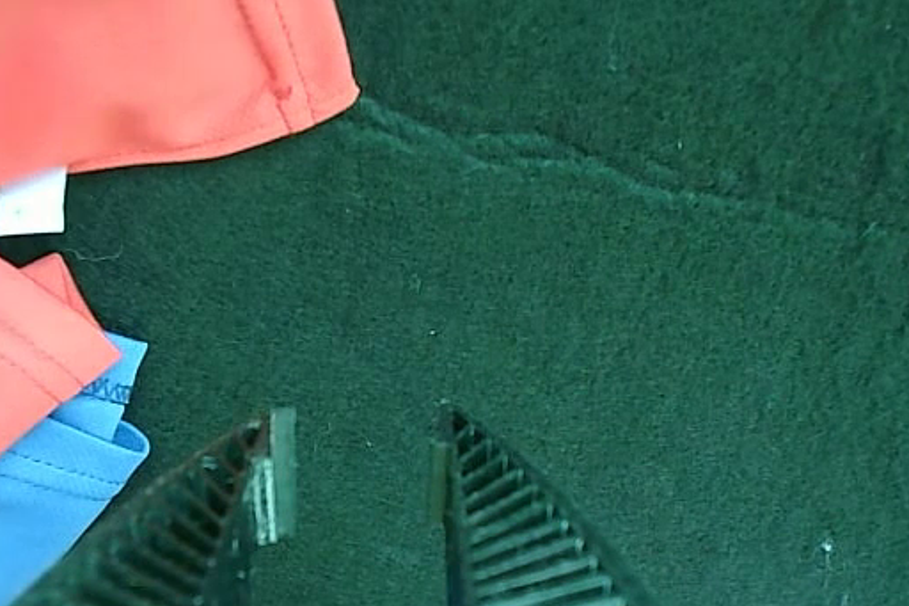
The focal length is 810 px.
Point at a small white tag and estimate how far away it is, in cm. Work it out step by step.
Position in the image: (29, 203)
Edges: (30, 175), (30, 233)
Size in pixels = 233 - 175 = 58 px
Actual size ≈ 1.4 cm
Distance from the camera = focal length × actual size / size in pixels = 810 × 1.4 / 58 = 19.6 cm
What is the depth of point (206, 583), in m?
0.095
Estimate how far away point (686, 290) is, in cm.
23.1
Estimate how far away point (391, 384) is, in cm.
23.3
